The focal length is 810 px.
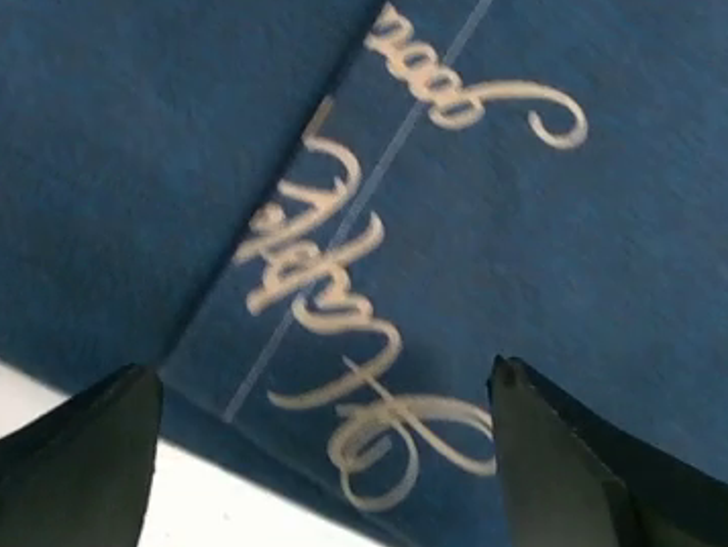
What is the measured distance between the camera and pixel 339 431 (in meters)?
0.183

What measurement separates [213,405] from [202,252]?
0.034 metres

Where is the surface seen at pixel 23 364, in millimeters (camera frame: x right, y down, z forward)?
(-74, 20, 174)

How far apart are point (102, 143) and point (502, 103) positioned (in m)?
0.086

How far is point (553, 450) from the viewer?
0.344ft

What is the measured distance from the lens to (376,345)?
0.598 feet

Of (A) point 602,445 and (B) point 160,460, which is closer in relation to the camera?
(A) point 602,445

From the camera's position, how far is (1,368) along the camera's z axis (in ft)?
0.574

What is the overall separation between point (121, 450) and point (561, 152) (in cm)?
11.3

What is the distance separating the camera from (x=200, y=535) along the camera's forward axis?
189 mm

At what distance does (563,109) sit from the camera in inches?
7.03

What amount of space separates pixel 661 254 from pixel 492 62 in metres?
0.060

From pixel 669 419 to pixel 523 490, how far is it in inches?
3.58

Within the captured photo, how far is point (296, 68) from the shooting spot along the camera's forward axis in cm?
17.0

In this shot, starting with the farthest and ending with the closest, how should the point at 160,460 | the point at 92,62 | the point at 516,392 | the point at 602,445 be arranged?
1. the point at 160,460
2. the point at 92,62
3. the point at 516,392
4. the point at 602,445

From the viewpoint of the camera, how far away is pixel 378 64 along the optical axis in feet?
0.560

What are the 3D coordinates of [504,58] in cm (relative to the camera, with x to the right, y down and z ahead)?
(3.1, -4.7, 17.6)

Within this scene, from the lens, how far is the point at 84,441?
4.20 inches

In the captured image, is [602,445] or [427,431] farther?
[427,431]

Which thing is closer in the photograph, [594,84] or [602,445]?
[602,445]

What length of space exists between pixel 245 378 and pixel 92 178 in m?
0.054

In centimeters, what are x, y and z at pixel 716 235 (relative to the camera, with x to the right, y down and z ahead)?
(8.3, -0.9, 19.1)

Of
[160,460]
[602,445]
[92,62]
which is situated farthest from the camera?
[160,460]
